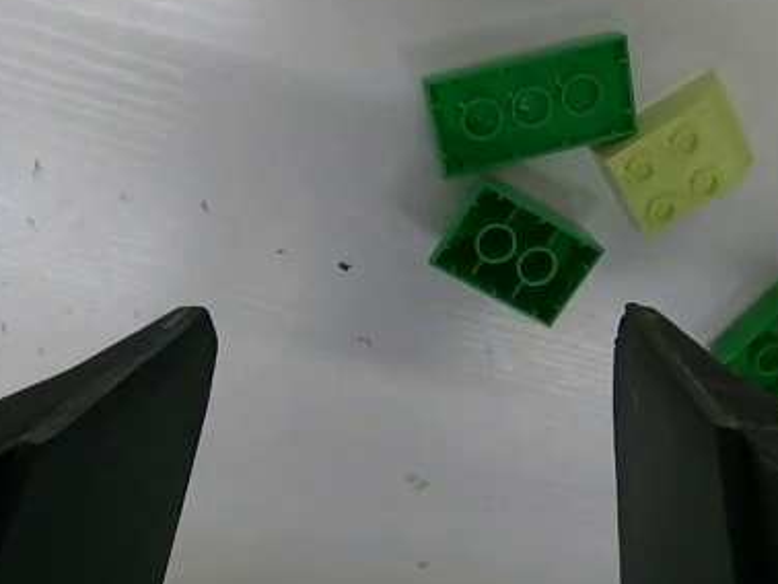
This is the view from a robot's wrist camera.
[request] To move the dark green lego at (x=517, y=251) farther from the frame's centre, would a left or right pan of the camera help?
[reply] left
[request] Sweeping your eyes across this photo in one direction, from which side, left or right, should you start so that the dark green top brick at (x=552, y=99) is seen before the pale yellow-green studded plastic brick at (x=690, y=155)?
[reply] left
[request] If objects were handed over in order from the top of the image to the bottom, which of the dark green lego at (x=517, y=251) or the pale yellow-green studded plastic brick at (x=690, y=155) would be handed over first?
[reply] the pale yellow-green studded plastic brick
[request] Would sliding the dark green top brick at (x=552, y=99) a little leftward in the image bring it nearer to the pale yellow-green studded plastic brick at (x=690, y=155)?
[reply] no
